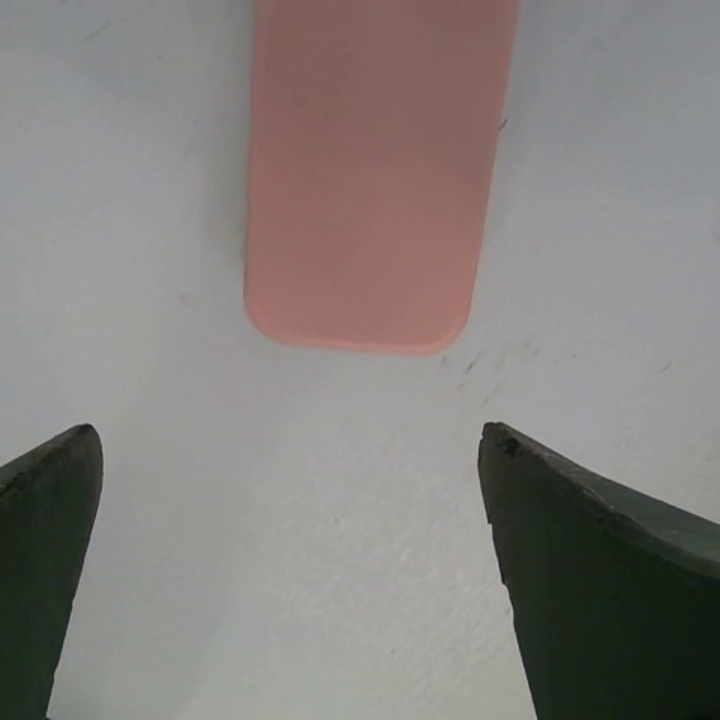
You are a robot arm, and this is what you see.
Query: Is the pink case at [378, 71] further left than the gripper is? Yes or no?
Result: No.
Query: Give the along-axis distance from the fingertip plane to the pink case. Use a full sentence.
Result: Projected onto the approach axis, the distance from the fingertips to the pink case comes to 8 centimeters.
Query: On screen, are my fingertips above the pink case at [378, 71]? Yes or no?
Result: No.
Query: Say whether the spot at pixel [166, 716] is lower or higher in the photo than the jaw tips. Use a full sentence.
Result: In the photo, the spot at pixel [166, 716] appears lower than the jaw tips.
